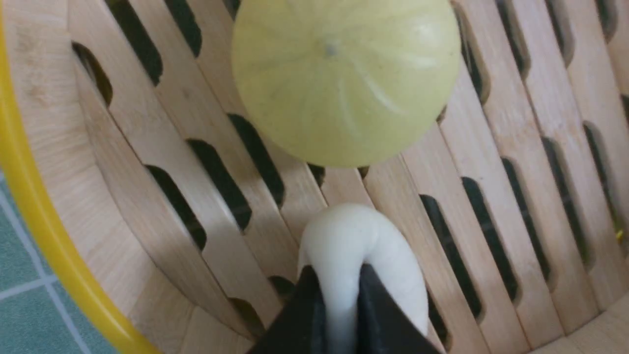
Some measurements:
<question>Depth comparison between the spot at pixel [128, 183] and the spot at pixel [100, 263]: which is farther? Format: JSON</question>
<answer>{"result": "spot at pixel [128, 183]"}</answer>
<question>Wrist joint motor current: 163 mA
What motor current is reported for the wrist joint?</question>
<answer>163 mA</answer>
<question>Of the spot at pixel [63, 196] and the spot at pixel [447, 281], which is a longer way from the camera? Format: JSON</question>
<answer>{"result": "spot at pixel [447, 281]"}</answer>
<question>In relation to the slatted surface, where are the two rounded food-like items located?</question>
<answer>On top of it</answer>
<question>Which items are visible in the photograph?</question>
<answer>A bamboo steamer, a yellow bun, a white bun, dark gripper fingers and a green tiled surface</answer>
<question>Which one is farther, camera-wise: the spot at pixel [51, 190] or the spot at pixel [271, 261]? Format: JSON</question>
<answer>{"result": "spot at pixel [271, 261]"}</answer>
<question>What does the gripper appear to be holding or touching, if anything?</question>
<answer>The white bun</answer>
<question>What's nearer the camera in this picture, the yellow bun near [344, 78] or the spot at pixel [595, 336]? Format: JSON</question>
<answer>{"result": "yellow bun near [344, 78]"}</answer>
